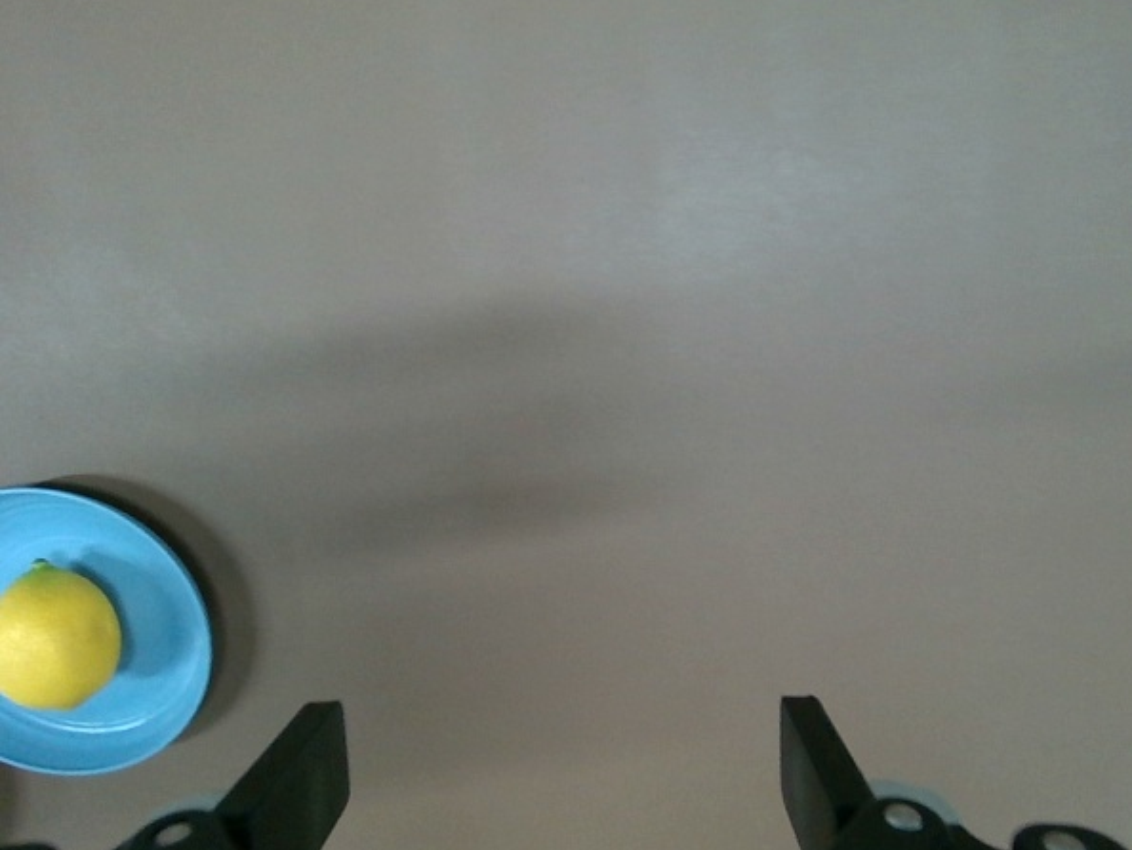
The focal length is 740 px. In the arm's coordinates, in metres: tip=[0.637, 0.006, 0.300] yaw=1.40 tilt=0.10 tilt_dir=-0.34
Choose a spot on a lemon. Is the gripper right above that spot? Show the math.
Lemon: pixel (61, 637)
Going straight down, the gripper lands at: (600, 429)
Gap right in the image: about -0.326 m
Gap up in the image: about -0.115 m
Image right, in the arm's axes = (cos(yaw), sin(yaw)) = (cos(1.40), sin(1.40)) = (0.170, 0.985)
Image up, in the arm's axes = (-sin(yaw), cos(yaw)) = (-0.985, 0.170)
Move = gap right * image right + gap up * image up = -0.326 * (0.170, 0.985) + (-0.115) * (-0.985, 0.170) = (0.058, -0.341) m
Target = tip + move = (0.637, 0.006) + (0.058, -0.341) = (0.695, -0.335) m
Distance to move = sqrt(0.058^2 + (-0.341)^2) = 0.346 m
Lined up (within 0.02 m)? 0.346 >= 0.02, so no
